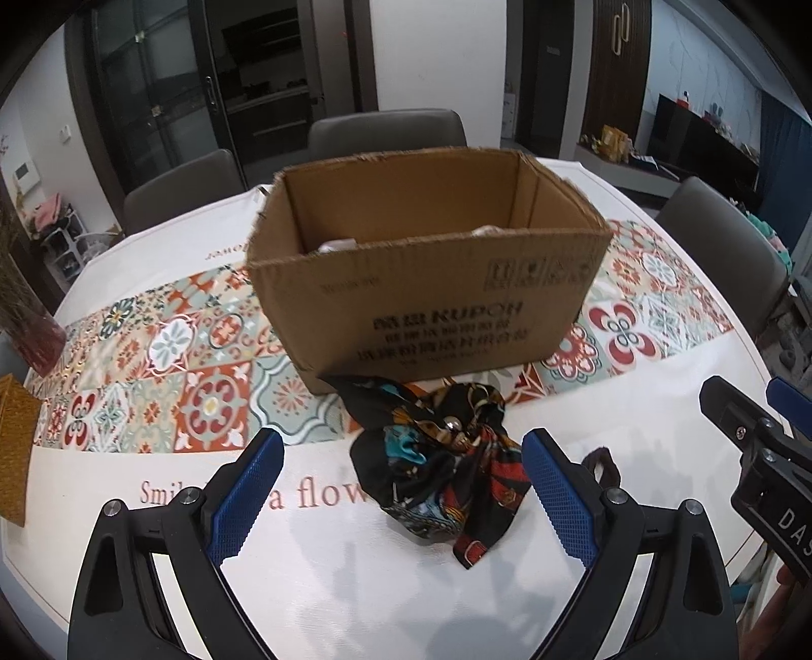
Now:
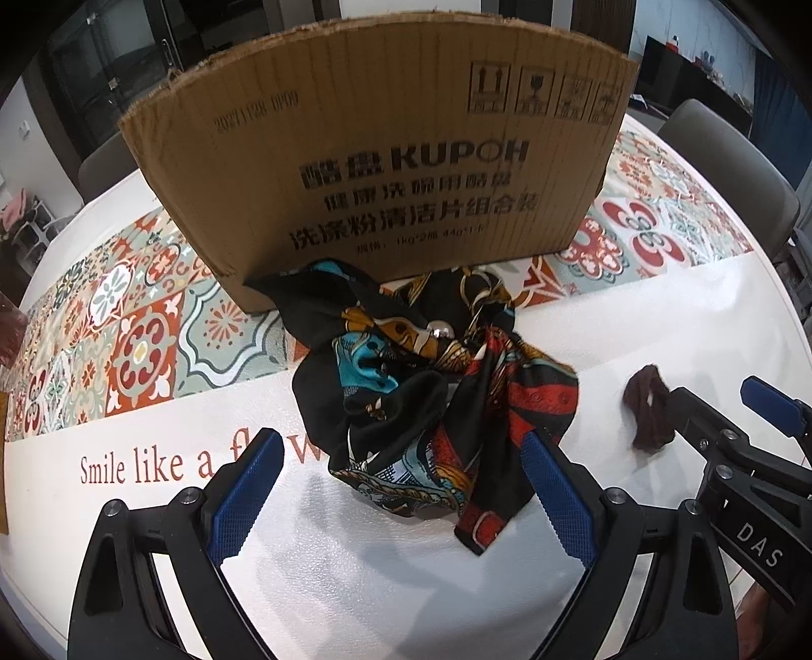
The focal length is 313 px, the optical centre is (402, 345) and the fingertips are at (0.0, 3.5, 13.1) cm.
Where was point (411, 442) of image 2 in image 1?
[431, 492]
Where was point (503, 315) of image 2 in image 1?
[496, 411]
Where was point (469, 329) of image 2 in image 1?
[471, 423]
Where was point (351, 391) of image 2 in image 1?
[394, 460]
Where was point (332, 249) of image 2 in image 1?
[385, 363]
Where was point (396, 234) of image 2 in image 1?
[428, 355]
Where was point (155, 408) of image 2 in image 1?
[227, 454]
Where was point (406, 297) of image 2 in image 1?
[432, 402]
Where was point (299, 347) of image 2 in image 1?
[353, 423]
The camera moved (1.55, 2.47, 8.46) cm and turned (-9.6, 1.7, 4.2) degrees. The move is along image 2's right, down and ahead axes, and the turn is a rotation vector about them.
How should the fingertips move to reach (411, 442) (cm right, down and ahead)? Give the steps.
Match in image 1: (431, 492)
Lens distortion: too large to triangulate
Depth by eye ≈ 11.4 cm
Right of the camera = (x − centre x) × depth / focal length = (411 − 402) × 11.4 / 313 = 0.3 cm
Down from the camera = (y − centre y) × depth / focal length = (442 − 345) × 11.4 / 313 = 3.5 cm
Offset = (right, down, depth) − fingertips = (0.3, 3.5, 11.4) − (0.0, 3.5, 13.1) = (0.3, 0.0, -1.7) cm
If I closed now, would that point be between the fingertips? yes
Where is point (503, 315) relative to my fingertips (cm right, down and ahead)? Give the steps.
Match in image 1: (496, 411)
Lens distortion: too large to triangulate
Depth by eye ≈ 17.0 cm
Right of the camera ≈ 5.7 cm
Down from the camera ≈ -1.7 cm
Offset = (right, down, depth) − fingertips = (5.7, -1.7, 17.0) − (0.0, 3.5, 13.1) = (5.7, -5.2, 3.9) cm
If I closed now, would that point be between the fingertips? no
